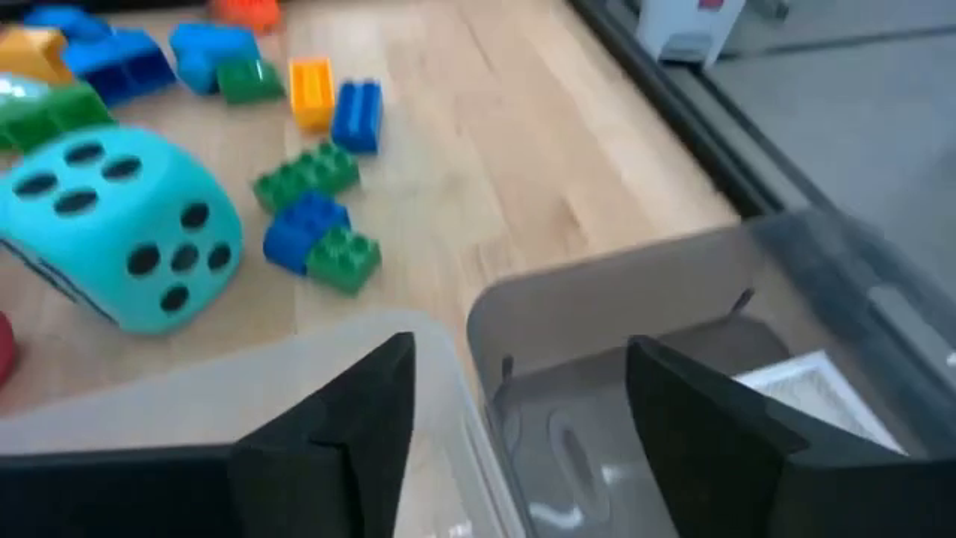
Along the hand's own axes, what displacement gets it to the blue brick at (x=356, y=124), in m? left 0.102 m, then up 0.033 m, then forward 0.271 m
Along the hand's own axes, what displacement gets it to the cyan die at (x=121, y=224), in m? left 0.170 m, then up 0.001 m, then forward 0.110 m
